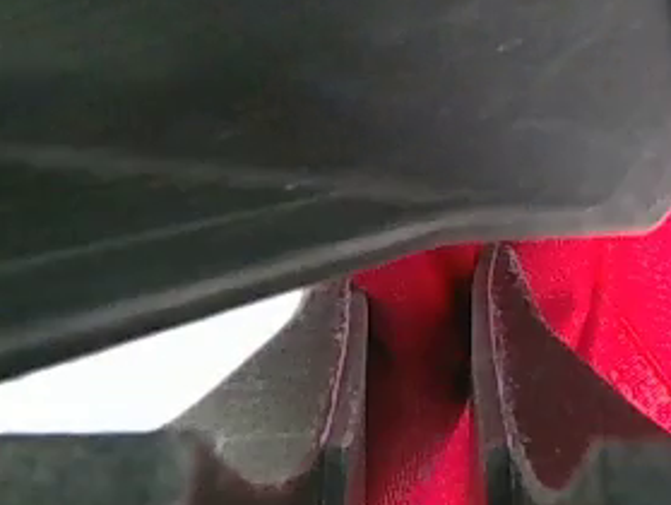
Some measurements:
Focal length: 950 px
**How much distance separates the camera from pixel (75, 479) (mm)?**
approx. 36 mm

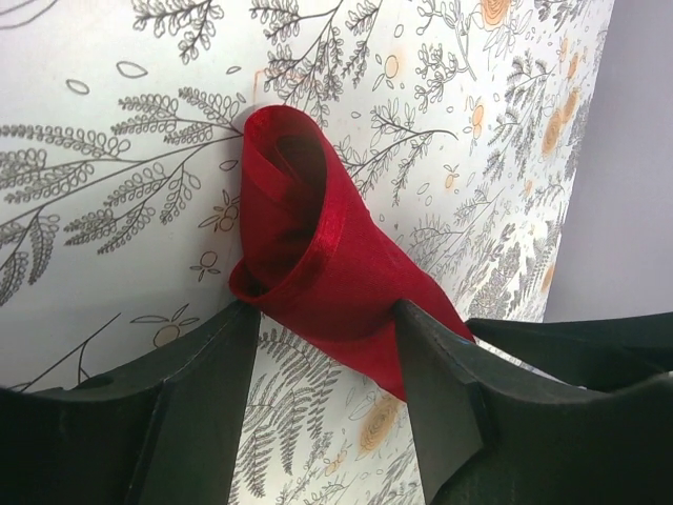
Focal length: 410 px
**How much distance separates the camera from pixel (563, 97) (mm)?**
approx. 345 mm

